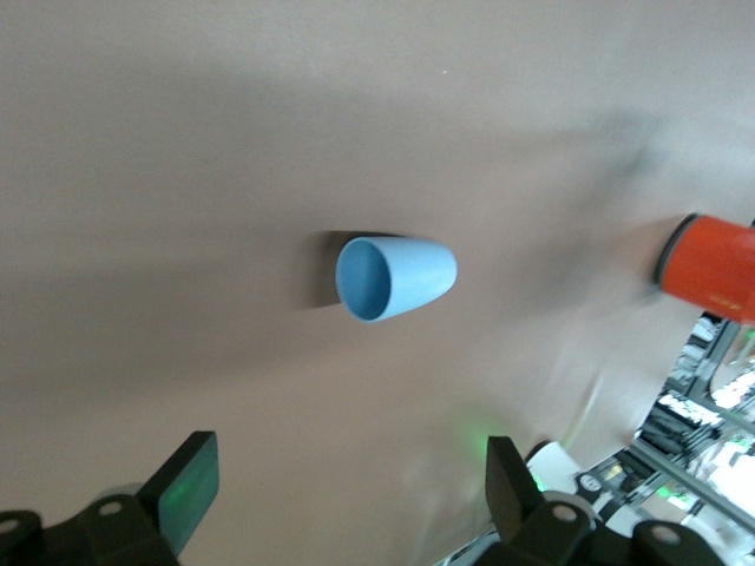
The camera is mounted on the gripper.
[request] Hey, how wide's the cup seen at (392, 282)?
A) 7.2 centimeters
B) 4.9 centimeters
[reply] A
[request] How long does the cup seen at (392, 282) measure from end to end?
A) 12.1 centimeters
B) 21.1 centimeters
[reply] A
